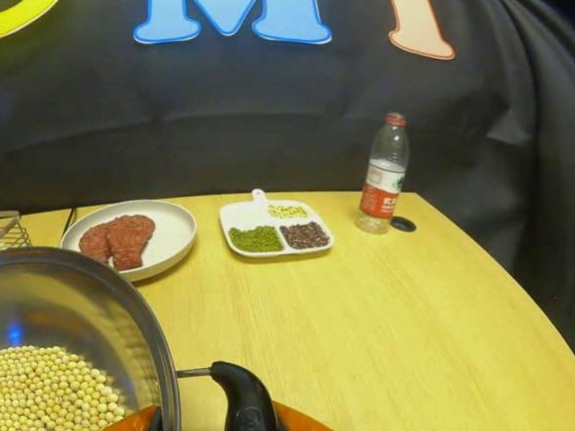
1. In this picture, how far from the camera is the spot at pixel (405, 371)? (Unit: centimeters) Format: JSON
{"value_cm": 28.0}
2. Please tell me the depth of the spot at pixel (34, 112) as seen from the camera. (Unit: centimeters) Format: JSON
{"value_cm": 41.7}
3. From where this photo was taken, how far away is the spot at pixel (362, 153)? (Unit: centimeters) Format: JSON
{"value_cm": 64.3}
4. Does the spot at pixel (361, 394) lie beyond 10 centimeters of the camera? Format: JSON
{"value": true}
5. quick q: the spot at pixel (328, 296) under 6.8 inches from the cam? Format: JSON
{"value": false}
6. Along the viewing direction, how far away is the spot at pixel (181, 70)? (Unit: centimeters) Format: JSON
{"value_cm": 47.7}
